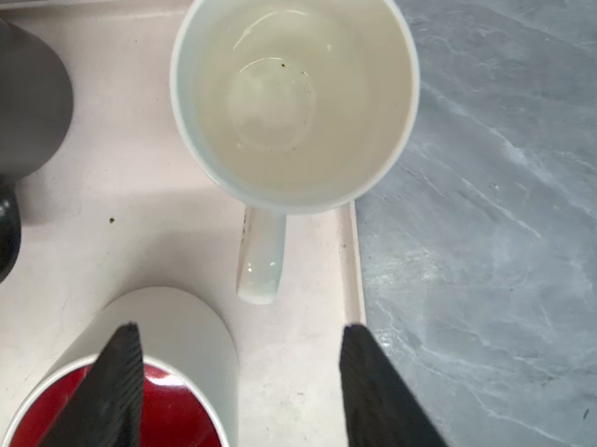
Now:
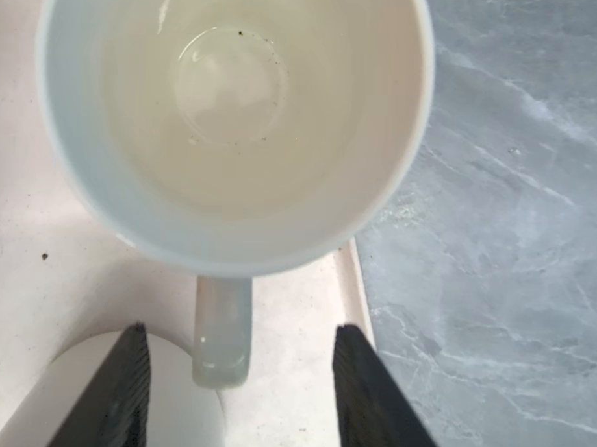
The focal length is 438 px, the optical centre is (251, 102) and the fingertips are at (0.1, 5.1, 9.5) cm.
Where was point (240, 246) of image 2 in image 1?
[281, 199]
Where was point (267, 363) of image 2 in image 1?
[277, 333]
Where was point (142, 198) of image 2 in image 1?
[218, 162]
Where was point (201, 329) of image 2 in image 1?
[249, 253]
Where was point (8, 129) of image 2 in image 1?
[97, 117]
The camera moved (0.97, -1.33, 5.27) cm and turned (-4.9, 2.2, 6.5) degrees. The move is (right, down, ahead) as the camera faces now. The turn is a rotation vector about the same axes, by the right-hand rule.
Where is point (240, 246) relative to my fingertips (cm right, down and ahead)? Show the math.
Match in image 1: (281, 199)
Lens distortion: small
Without the rotation = (281, 199) rotated by (4.9, -2.2, -6.5) degrees = (272, 157)
Disparity in y = 157 - 246 = -89 px
Pixels from centre = 157 - 102 = 55 px
Depth = (focal length · move down - pixels from centre · move ahead) / disparity = (438 · (-1.33) - 55 · 5.27) / (-89) = (-582.54 - 289.85) / (-89) = -872.39 / (-89) = 9.8 cm
Right of the camera ≈ -0.2 cm
Down from the camera ≈ 3.0 cm
Offset = (right, down, depth) - fingertips = (-0.2, 3.0, 9.8) - (0.1, 5.1, 9.5) = (-0.3, -2.1, 0.3) cm
Between the fingers? maybe
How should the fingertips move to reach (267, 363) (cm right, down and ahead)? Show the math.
Match in image 1: (277, 333)
Lens distortion: small
Without the rotation = (277, 333) rotated by (4.9, -2.2, -6.5) degrees = (282, 283)
Disparity in y = 283 - 363 = -80 px
Pixels from centre = 283 - 102 = 181 px
Depth = (focal length · move down - pixels from centre · move ahead) / disparity = (438 · (-1.33) - 181 · 5.27) / (-80) = (-582.54 - 953.87) / (-80) = -1536.41 / (-80) = 19.2 cm
Right of the camera ≈ 0.7 cm
Down from the camera ≈ 10.7 cm
Offset = (right, down, depth) - fingertips = (0.7, 10.7, 19.2) - (0.1, 5.1, 9.5) = (0.6, 5.6, 9.7) cm
Between the fingers? no
